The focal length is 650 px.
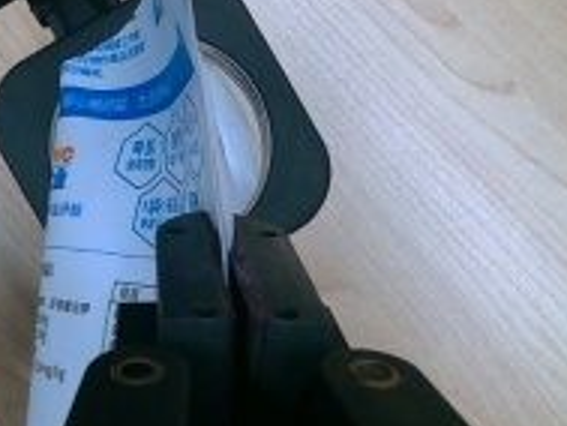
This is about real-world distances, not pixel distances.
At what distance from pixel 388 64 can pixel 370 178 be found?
0.044m

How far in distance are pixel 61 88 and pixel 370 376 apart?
10.9cm

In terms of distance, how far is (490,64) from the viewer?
270 mm

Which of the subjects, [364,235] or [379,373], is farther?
[364,235]

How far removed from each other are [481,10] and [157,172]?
18.3cm

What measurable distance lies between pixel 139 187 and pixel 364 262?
0.141m

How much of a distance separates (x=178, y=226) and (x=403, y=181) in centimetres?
16.5

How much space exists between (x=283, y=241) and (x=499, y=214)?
0.605 feet

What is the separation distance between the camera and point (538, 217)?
0.272 metres

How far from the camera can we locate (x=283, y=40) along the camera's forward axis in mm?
255

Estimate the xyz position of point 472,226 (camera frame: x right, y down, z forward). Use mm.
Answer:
(70, 6, 267)

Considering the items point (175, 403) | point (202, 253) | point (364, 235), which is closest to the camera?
point (175, 403)

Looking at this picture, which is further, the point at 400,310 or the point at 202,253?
the point at 400,310

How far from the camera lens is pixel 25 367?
234 millimetres

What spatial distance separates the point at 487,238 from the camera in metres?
0.268

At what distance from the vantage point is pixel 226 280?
0.093 metres

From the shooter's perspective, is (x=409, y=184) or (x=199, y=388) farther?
(x=409, y=184)

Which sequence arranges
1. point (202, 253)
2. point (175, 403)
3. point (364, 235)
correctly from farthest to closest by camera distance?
point (364, 235)
point (202, 253)
point (175, 403)

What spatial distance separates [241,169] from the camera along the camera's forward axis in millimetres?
172

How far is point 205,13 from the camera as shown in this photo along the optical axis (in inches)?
6.63

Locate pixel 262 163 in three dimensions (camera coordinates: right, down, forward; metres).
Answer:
(-0.006, -0.013, 0.172)

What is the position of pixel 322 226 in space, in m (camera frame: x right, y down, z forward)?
(0.014, 0.005, 0.256)

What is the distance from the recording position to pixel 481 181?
0.268 metres
